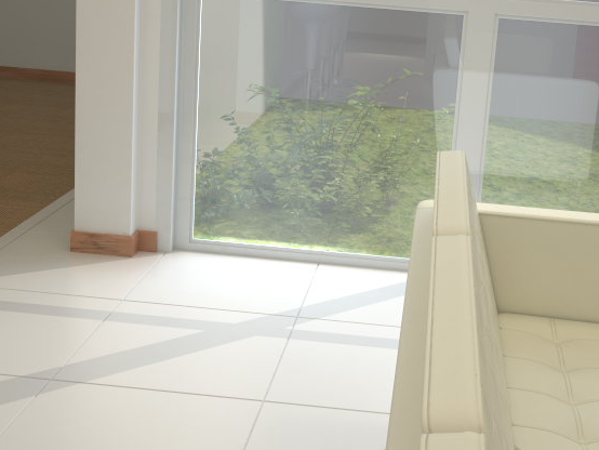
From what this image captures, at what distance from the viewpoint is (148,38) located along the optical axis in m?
4.19

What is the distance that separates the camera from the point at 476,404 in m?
1.22

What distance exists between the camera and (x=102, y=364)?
3.38m

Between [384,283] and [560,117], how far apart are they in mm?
1061

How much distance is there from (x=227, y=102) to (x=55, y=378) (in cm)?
153

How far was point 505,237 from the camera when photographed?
2710 millimetres

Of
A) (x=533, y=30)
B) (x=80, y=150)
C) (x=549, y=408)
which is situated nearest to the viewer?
(x=549, y=408)

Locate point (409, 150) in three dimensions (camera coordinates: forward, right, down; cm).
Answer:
(423, 49, -33)

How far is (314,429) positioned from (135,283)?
4.47 feet

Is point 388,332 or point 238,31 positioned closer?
point 388,332

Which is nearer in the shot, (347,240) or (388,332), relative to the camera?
(388,332)

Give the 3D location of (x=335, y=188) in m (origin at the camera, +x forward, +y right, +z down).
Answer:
(4.33, 0.16, -0.16)

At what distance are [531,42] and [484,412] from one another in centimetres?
305

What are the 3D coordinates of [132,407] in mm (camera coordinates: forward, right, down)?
(3099, -514, 560)

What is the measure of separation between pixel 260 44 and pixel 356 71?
0.44 meters

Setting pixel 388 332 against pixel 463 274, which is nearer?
pixel 463 274

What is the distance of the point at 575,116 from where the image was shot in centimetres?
407

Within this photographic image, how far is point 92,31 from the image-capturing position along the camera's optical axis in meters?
4.13

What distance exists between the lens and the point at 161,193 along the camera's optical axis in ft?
14.4

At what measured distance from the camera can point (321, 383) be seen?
3.30 metres

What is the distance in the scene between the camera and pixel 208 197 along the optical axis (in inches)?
175

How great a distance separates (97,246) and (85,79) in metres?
0.75

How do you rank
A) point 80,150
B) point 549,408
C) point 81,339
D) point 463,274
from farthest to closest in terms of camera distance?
point 80,150
point 81,339
point 549,408
point 463,274
